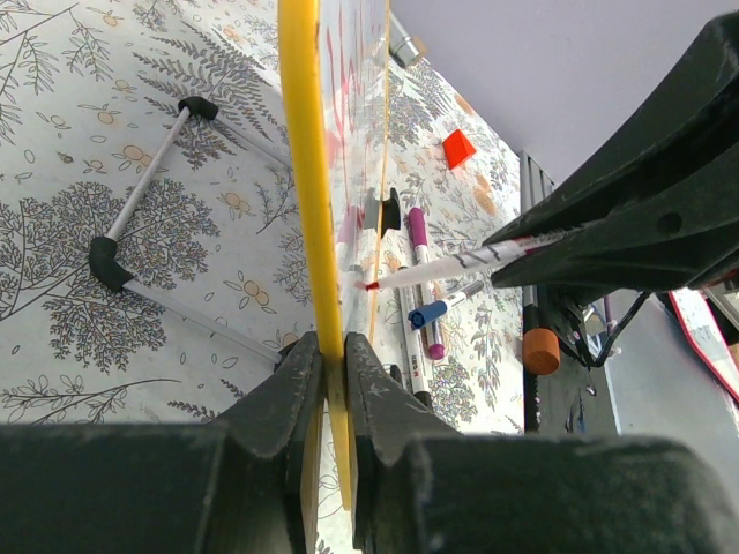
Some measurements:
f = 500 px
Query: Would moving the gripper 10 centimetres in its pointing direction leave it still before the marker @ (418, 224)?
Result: yes
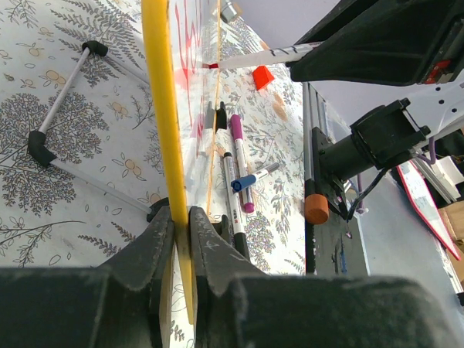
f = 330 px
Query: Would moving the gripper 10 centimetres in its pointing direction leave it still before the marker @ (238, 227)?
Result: no
